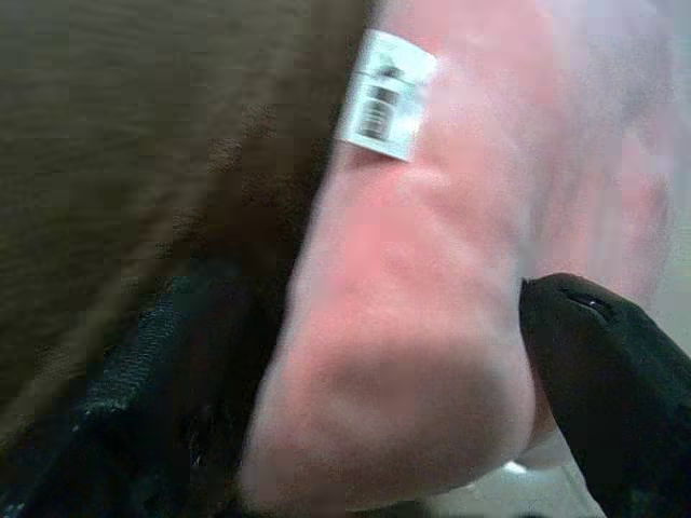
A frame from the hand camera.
Is pixel x=389, y=327 more distant from the camera than 45 mm?
=> Yes
Is the separation between pixel x=573, y=289 and the camera under 60 mm?
=> No
Range to pixel x=488, y=438?
=> Around 87 mm
From where this photo was taken, how far away is pixel x=511, y=108?
=> Around 99 mm
